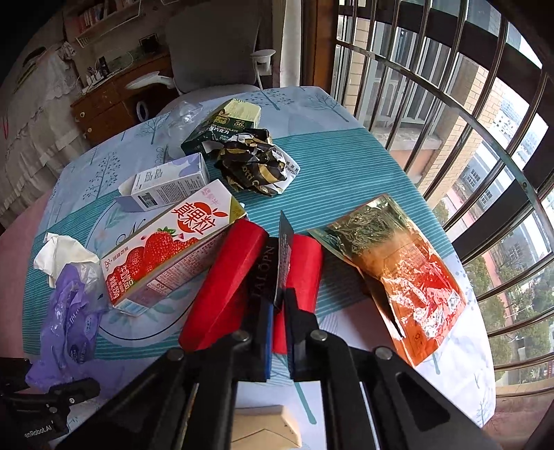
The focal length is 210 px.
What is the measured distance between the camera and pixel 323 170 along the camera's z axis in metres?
0.236

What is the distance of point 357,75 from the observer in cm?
68.6

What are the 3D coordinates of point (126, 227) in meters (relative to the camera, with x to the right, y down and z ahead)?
(-0.179, -0.012, 0.204)

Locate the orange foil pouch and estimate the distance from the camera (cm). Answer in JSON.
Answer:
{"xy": [398, 273], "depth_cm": 13.8}

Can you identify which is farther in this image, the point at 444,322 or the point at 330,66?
the point at 330,66

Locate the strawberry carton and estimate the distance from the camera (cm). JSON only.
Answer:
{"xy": [170, 253], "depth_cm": 14.5}

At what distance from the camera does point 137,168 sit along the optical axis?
0.842 ft

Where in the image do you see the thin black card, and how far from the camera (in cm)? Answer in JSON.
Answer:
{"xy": [286, 256], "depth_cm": 14.1}

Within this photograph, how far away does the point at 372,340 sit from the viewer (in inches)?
5.71

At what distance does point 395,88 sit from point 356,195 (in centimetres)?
138.4

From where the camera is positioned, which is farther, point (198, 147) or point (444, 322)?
point (198, 147)

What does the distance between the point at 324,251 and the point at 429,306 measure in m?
0.105

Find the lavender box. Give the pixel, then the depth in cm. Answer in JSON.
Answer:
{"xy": [166, 187], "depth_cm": 19.4}

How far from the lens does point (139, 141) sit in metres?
0.296

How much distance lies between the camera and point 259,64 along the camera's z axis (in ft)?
2.262

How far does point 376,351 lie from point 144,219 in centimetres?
24.7

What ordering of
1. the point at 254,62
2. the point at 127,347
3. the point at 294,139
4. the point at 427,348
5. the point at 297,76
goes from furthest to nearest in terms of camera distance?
the point at 297,76 → the point at 254,62 → the point at 294,139 → the point at 127,347 → the point at 427,348

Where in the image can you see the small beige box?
[267, 429]

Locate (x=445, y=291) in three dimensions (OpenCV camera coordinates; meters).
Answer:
(0.153, 0.048, 0.143)

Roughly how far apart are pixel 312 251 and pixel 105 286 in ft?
0.712

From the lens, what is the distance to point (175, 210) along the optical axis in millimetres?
163

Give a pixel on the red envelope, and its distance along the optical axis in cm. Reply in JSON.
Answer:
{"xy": [229, 280], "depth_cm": 12.5}

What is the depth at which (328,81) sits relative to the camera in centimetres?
79.2
